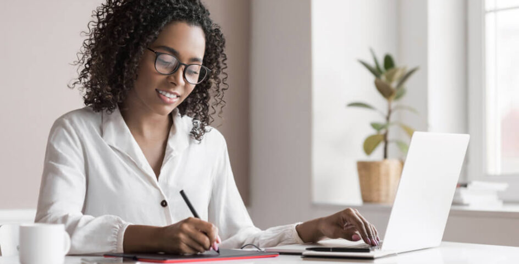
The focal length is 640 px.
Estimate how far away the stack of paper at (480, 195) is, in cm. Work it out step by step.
Opposite edges: (453, 197), (502, 201)
Real size ≈ 19.7 cm
Size in the image = √((502 − 453)² + (201 − 197)²) = 49 px
Depth = focal length × real size ÷ size in the image = 640 × 19.7 ÷ 49 = 257.3 cm
